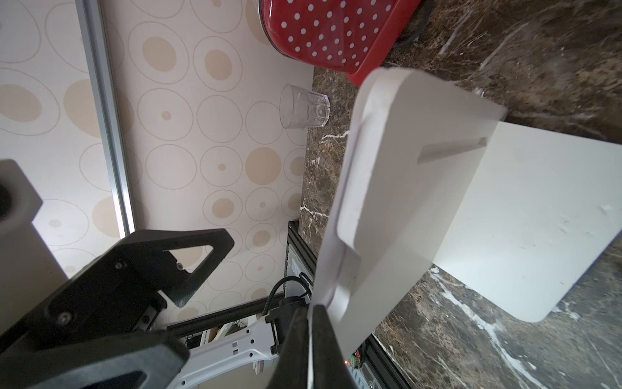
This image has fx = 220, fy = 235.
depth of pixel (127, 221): 50.2 cm.
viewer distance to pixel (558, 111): 17.3 cm.
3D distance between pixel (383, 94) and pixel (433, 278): 28.2 cm.
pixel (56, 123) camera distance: 41.7 cm.
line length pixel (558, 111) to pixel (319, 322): 24.0 cm.
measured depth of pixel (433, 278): 27.6 cm.
